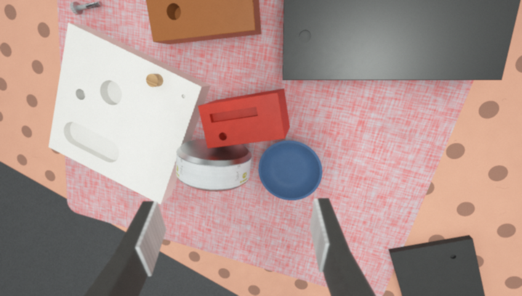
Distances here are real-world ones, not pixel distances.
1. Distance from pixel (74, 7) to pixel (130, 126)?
About 6.2 inches
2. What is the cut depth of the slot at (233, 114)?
About 0.3 inches
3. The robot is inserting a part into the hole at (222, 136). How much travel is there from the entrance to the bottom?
About 0.6 inches
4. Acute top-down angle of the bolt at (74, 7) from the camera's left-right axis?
About 6°
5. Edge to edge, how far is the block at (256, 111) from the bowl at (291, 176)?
About 0.5 inches
